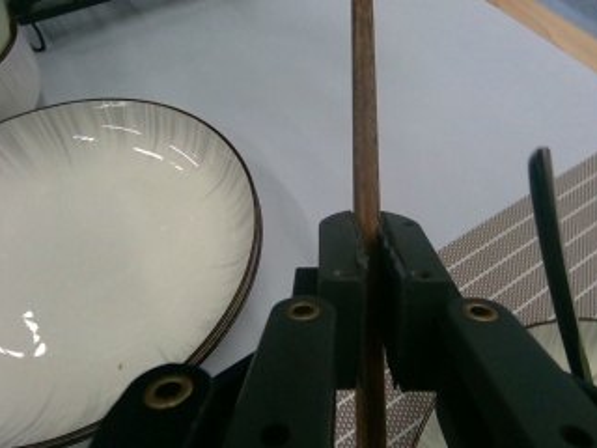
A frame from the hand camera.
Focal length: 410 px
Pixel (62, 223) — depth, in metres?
Estimated at 0.233 m.
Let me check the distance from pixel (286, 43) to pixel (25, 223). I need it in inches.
Roughly 9.0 in.
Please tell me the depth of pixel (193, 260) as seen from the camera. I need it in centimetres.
21.5 cm from the camera.
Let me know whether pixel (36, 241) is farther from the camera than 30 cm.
No
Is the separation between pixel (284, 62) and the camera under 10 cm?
No
